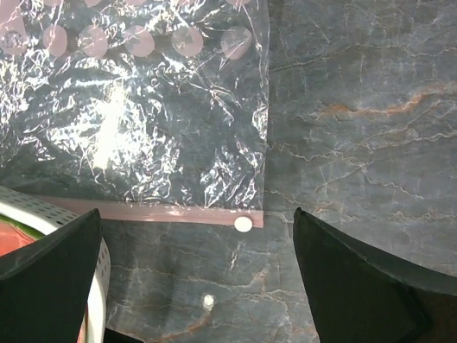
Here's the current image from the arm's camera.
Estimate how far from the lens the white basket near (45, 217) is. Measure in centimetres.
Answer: 24.6
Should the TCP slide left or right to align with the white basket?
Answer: left
